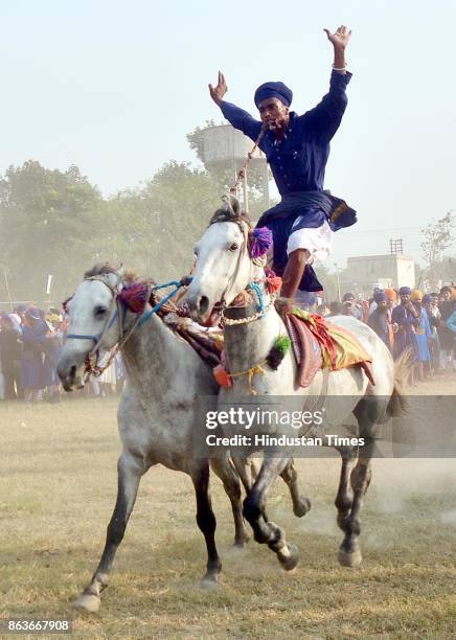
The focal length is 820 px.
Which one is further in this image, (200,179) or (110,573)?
(200,179)

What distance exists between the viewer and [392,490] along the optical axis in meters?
8.39

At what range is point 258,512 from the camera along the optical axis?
4.93m

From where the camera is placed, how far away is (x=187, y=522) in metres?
7.39

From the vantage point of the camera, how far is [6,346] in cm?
1888

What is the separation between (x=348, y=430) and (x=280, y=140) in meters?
2.59

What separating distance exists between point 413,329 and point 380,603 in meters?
13.8

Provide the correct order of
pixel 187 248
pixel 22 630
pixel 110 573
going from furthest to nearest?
1. pixel 187 248
2. pixel 110 573
3. pixel 22 630

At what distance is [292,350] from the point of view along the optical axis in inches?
212

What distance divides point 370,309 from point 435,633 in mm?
15361

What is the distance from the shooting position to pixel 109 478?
31.5ft

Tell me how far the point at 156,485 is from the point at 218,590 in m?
3.69

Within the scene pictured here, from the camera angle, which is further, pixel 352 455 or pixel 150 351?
pixel 352 455

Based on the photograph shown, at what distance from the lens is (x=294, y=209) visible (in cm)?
612

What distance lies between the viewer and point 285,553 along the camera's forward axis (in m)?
5.43

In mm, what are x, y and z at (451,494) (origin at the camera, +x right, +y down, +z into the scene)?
(2220, 1731, 8133)

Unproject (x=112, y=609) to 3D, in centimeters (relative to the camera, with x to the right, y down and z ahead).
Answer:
(-73, 181, 513)

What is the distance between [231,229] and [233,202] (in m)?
0.21

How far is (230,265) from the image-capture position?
4.71m

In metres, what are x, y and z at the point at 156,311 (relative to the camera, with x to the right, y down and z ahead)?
(-0.49, -0.06, 5.55)

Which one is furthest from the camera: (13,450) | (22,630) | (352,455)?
(13,450)

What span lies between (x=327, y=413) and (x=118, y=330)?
1.70 metres

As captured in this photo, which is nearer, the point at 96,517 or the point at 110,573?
the point at 110,573
